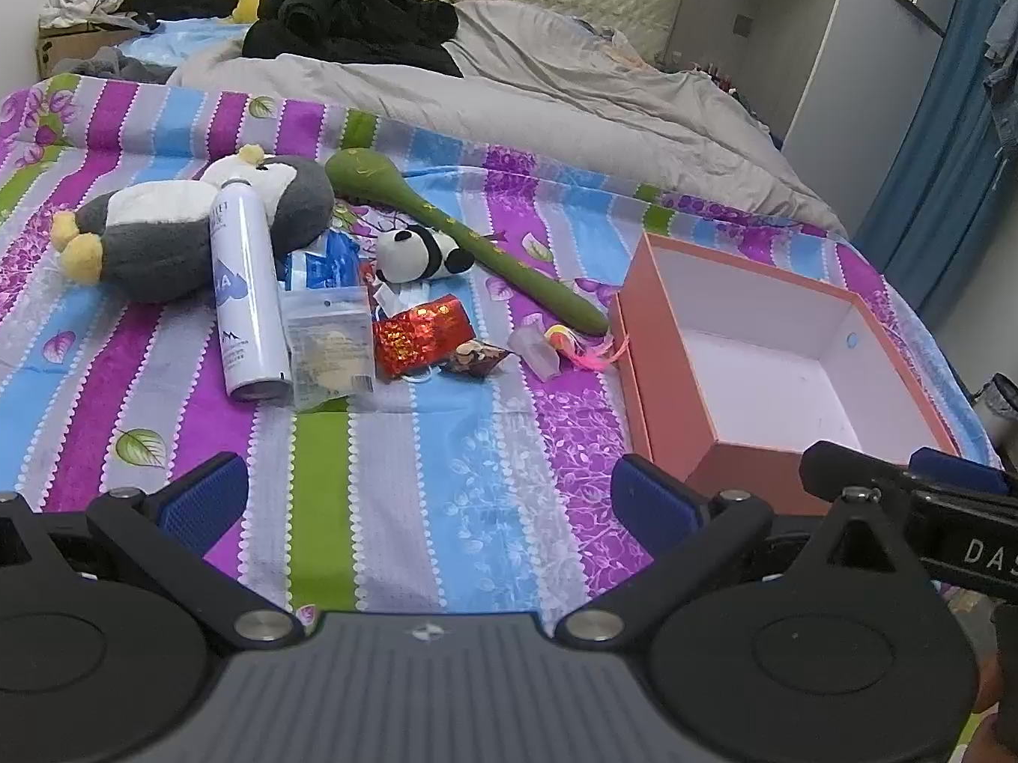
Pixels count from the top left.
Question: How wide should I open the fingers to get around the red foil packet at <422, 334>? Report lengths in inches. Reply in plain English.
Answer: The red foil packet at <422, 334> is roughly 2.4 inches across.

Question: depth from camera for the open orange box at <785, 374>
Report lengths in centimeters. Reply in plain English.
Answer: The open orange box at <785, 374> lies at roughly 61.5 centimeters from the camera.

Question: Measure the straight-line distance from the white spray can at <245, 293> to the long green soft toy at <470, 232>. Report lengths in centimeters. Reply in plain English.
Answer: distance from the white spray can at <245, 293> to the long green soft toy at <470, 232> is roughly 31.2 centimeters

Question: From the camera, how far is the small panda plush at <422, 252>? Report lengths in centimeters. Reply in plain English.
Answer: Seen from the camera, the small panda plush at <422, 252> lies at a depth of 60.9 centimeters.

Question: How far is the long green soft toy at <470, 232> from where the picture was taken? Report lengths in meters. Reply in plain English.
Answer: The depth of the long green soft toy at <470, 232> is 0.684 meters.

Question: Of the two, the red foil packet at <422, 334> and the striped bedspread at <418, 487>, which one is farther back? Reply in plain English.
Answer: For the red foil packet at <422, 334> versus the striped bedspread at <418, 487>, the deeper object is the red foil packet.

